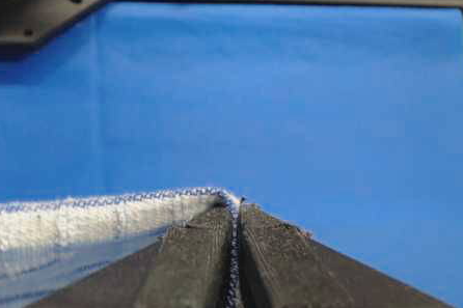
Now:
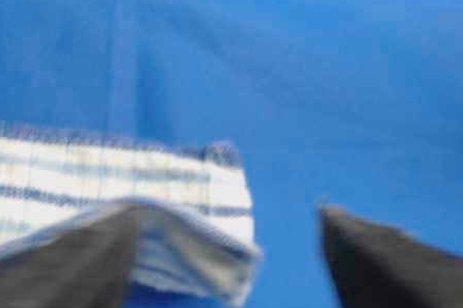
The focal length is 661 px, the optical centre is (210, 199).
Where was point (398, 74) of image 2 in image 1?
hidden
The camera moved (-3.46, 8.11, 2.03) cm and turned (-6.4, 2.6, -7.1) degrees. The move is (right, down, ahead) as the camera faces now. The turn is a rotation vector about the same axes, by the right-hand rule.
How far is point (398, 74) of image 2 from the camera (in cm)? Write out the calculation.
In image 1: hidden, so can't triangulate
Estimated depth ≈ 32.6 cm
